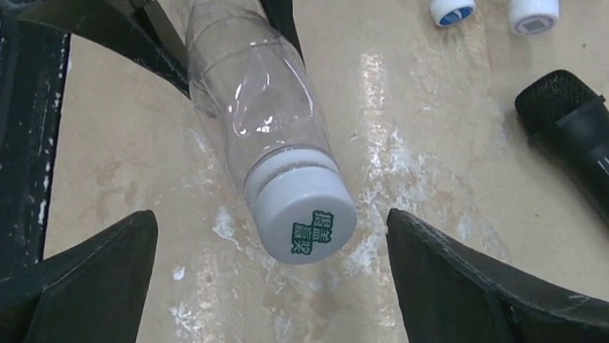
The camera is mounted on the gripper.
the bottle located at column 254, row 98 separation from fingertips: 0.041 metres
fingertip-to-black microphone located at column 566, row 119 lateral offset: 0.184 metres to the right
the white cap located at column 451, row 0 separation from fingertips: 0.258 metres
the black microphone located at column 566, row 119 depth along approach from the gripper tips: 0.120 metres
